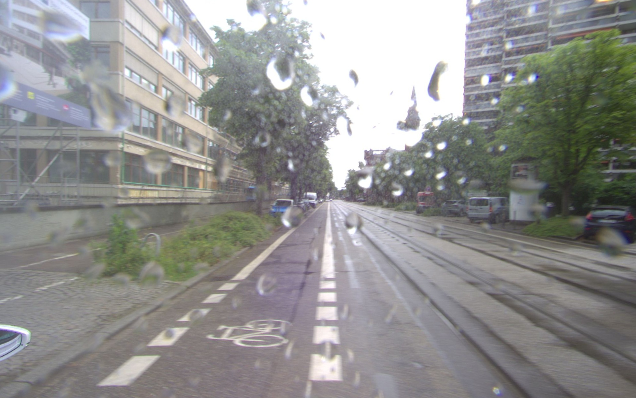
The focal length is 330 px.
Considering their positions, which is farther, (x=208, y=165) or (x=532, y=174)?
(x=208, y=165)

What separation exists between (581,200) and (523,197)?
6308 millimetres

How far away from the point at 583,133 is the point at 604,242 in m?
5.63

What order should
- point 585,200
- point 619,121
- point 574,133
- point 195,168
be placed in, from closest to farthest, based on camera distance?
point 619,121
point 574,133
point 585,200
point 195,168

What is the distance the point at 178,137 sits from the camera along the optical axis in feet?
123

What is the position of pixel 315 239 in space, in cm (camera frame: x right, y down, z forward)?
(-11, 121, 1191)

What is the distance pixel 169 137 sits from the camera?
3367cm

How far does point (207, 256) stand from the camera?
25.1 feet

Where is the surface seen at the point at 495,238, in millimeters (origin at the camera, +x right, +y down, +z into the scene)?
(7501, 1371, 13822)

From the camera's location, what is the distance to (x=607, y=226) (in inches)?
527

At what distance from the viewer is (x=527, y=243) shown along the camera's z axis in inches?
488

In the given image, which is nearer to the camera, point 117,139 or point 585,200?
point 585,200

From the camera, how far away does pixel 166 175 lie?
3317 centimetres

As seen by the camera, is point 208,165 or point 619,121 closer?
point 619,121

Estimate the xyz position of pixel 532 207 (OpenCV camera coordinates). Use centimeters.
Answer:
(1350, 16, 2055)

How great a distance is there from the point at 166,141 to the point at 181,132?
2078 mm

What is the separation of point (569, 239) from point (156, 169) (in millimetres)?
31789

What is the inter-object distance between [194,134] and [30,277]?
38.2 meters

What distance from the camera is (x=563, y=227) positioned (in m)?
14.9

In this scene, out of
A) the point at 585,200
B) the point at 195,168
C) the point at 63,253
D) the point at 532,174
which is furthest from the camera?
the point at 195,168

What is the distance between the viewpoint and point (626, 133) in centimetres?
1725

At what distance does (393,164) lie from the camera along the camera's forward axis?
200 ft

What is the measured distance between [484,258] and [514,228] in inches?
455
